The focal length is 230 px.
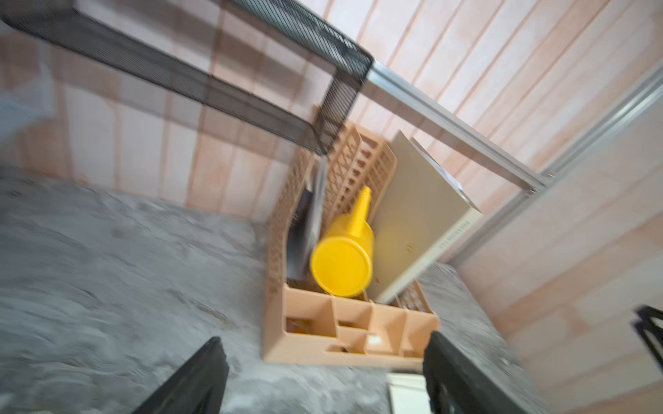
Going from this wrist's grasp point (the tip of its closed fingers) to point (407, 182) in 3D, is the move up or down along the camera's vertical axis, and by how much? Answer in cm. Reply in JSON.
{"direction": "up", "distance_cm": 9.8}

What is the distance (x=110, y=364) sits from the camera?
26.8 cm

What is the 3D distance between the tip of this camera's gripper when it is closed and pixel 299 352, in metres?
0.282

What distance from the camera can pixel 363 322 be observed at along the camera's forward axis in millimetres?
402

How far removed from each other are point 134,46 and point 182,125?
0.118m

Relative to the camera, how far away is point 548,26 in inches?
17.84

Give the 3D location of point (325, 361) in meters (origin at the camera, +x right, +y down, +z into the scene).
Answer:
(0.000, 0.223, 0.369)

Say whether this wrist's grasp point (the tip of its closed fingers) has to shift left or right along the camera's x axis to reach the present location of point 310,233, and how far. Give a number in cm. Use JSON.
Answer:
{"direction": "left", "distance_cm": 2.3}

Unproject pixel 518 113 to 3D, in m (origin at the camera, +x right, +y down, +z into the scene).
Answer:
(0.464, -0.221, 0.558)

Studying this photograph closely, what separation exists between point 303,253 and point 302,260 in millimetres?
12

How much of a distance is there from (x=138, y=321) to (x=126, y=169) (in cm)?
27.3

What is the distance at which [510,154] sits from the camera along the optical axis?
24.81 inches

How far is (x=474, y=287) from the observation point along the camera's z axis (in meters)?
0.812

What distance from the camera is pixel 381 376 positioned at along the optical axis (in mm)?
417

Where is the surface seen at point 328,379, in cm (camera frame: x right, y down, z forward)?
(0.5, 25.1, 37.0)

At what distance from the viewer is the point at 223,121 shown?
42.8 cm

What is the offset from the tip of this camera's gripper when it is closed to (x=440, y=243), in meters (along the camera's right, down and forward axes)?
(0.169, -0.007, 0.244)

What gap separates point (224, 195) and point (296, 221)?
19.4 cm

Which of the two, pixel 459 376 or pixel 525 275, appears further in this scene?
pixel 525 275

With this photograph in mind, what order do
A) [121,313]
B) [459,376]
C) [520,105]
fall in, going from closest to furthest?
[459,376] < [121,313] < [520,105]

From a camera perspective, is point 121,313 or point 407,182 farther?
point 407,182

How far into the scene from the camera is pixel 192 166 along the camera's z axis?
460 millimetres

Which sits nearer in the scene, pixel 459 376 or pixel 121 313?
pixel 459 376

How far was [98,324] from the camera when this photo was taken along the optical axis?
28.7cm

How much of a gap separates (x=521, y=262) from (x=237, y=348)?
2.709 ft

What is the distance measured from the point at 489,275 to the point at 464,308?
0.173m

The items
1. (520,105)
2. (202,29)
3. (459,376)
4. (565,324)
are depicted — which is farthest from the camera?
(565,324)
